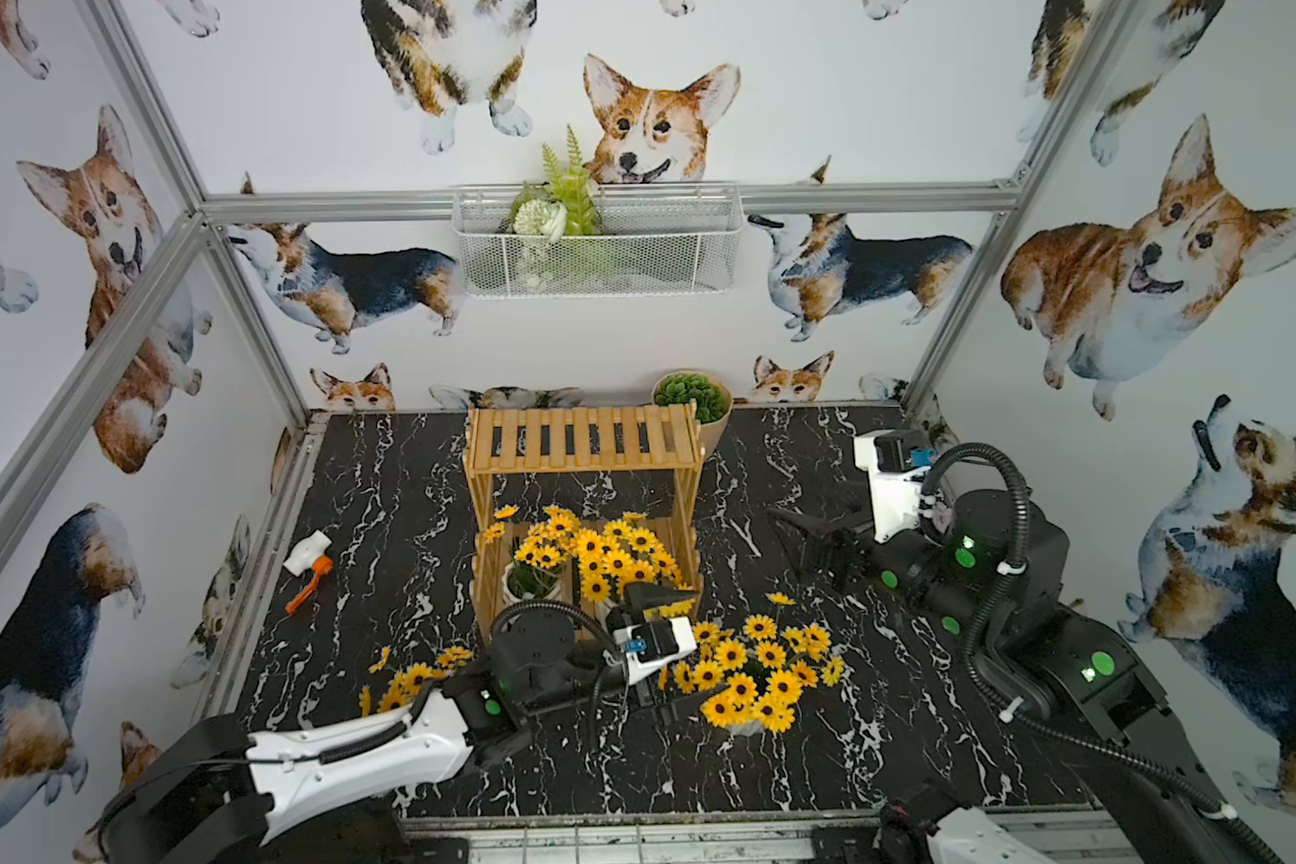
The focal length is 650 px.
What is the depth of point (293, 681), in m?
0.91
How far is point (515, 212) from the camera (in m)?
0.88
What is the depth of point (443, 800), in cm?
81.0
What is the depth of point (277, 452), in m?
1.21
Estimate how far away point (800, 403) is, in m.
1.28
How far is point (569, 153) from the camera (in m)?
0.81
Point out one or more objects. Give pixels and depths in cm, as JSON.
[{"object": "white orange spray bottle", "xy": [311, 556], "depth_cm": 100.6}, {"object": "white wire basket", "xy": [688, 244], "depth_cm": 87.0}, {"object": "beige pot green plant", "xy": [711, 398], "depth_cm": 111.0}, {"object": "green fern plant", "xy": [560, 204], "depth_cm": 83.3}]
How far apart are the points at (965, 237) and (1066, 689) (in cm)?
84.1
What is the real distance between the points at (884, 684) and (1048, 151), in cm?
76.5
